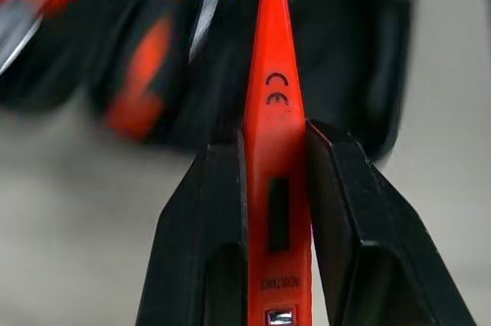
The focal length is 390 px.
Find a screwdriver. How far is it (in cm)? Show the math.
Pixel: (278, 218)
Endpoints: (243, 126), (305, 124)
Size in pixels = sqrt((305 - 243)^2 + (126 - 124)^2) = 62 px
Real size: about 1.5 cm
Depth = focal length * real size / size in pixels = 390 * 1.5 / 62 = 9.4 cm
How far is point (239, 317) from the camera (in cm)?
6.2
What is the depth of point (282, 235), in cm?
8.8
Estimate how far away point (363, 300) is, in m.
0.064
